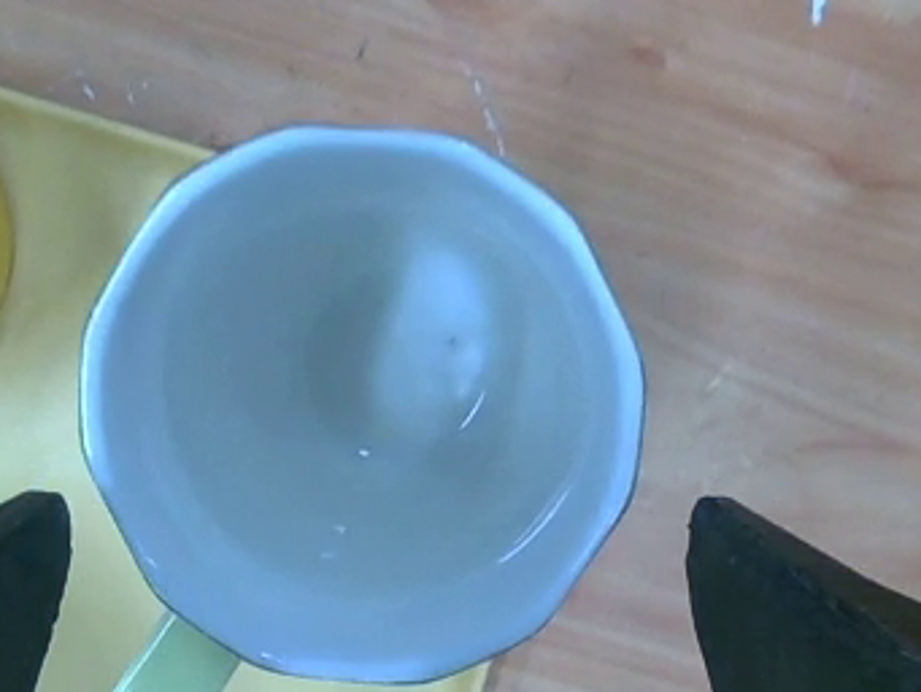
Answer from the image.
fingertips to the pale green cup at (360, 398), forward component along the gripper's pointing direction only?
0.080 m
